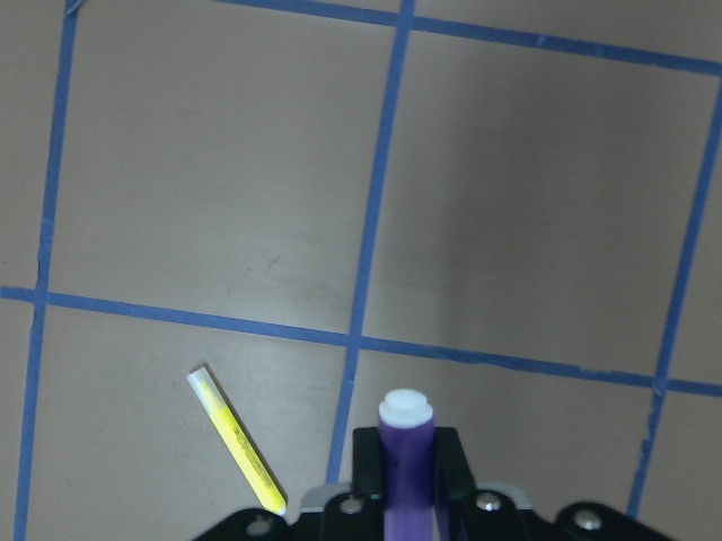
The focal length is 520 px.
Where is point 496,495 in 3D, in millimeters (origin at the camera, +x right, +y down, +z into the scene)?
(29, 48, 112)

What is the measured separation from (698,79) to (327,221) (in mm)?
292

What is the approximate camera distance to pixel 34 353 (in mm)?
402

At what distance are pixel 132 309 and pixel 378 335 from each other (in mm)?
189

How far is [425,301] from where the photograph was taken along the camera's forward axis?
399 millimetres

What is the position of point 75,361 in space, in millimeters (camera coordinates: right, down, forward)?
(-223, 69, 403)

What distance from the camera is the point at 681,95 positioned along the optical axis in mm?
383

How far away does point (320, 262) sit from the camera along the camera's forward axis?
1.298 feet

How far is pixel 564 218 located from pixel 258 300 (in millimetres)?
239

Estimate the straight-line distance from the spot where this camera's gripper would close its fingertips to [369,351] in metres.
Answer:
0.242

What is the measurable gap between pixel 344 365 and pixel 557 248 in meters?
0.185

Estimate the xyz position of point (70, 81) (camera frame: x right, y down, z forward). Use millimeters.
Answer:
(-216, -140, 383)

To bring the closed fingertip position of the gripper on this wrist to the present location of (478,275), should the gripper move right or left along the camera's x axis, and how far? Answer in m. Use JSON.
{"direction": "right", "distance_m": 0.074}

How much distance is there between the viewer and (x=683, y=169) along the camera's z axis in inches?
15.28

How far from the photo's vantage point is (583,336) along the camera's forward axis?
1.315 feet

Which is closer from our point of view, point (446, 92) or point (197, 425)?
point (446, 92)

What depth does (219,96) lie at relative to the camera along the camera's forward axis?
38.4cm

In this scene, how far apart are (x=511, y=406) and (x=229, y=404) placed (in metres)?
0.219

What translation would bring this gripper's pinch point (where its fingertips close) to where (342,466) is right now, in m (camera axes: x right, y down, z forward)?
(-0.030, 0.095, 0.252)

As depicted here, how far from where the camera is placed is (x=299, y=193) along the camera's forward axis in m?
0.391

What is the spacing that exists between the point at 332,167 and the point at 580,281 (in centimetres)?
20.6

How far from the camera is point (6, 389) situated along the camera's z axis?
0.405 m

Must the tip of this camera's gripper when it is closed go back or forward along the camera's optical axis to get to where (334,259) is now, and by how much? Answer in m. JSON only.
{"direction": "forward", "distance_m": 0.235}

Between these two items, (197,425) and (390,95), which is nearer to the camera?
(390,95)
